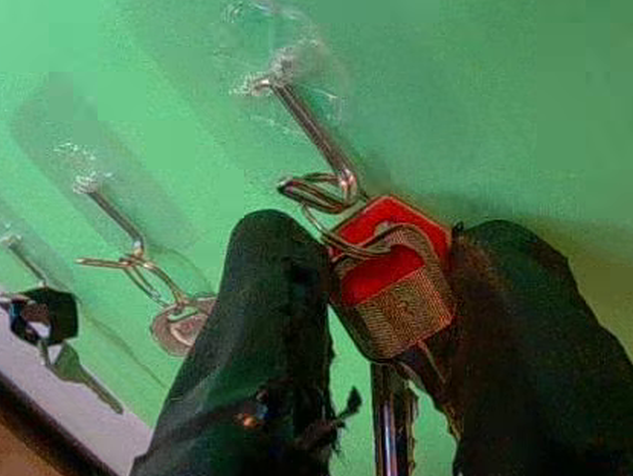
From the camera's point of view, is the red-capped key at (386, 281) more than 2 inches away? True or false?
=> true
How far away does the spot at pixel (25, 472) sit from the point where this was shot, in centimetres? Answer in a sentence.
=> Seen from the camera, the spot at pixel (25, 472) lies at a depth of 63.7 centimetres.
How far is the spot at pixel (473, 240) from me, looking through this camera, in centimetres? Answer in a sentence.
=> From the viewpoint of this photo, the spot at pixel (473, 240) is 10.2 centimetres away.
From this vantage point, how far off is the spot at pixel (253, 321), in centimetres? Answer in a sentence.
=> Relative to the camera, the spot at pixel (253, 321) sits at a depth of 7.7 centimetres.
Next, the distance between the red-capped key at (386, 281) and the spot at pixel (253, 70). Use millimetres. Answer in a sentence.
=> The 3D distance between the red-capped key at (386, 281) and the spot at pixel (253, 70) comes to 50 millimetres.
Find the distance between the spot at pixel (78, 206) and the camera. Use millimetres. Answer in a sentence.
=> Measured from the camera, the spot at pixel (78, 206) is 219 millimetres away.
